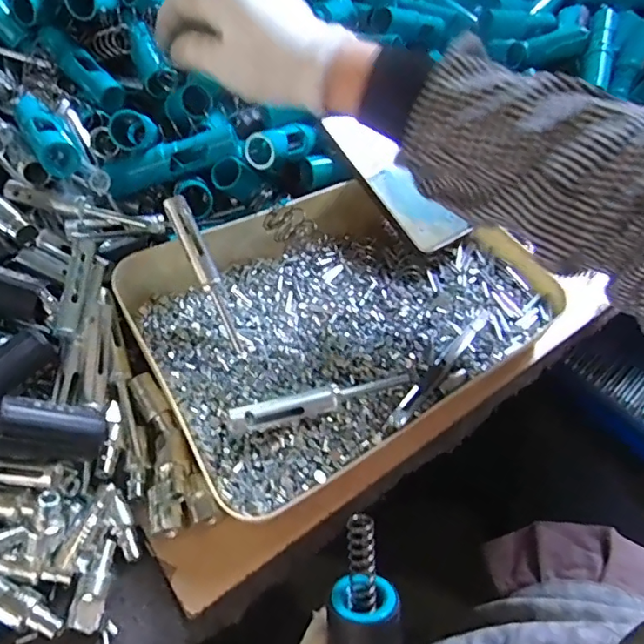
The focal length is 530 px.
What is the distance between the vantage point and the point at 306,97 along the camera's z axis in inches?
13.70

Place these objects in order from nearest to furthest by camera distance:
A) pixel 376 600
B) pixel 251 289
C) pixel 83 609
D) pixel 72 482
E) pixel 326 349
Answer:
pixel 376 600
pixel 83 609
pixel 72 482
pixel 326 349
pixel 251 289

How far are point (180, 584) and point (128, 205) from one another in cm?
31.9

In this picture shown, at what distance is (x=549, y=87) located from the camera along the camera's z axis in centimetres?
31.5

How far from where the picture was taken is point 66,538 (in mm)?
333

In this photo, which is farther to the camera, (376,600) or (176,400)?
(176,400)

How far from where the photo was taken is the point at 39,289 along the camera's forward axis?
0.39 m

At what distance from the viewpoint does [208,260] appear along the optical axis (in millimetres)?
407

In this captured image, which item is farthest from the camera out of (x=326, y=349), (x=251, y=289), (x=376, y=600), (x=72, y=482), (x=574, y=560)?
(x=574, y=560)

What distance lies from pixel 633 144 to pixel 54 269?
410mm

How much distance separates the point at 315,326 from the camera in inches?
16.73

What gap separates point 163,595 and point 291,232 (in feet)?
0.95

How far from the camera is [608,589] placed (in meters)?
0.49

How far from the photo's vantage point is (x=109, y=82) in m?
0.51

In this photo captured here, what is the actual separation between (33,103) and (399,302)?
0.36 metres

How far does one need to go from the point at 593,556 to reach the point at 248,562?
0.36 metres

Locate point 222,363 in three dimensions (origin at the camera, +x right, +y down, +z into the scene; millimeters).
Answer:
(-75, 31, 398)

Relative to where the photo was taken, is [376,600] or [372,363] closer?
[376,600]

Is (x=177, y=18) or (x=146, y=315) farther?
(x=146, y=315)

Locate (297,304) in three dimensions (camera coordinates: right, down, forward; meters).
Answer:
(-0.021, -0.015, 0.446)

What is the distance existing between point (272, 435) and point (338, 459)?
1.85 inches

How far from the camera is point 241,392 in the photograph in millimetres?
372

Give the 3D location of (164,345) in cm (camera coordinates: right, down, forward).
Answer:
(-12.3, 1.8, 41.0)
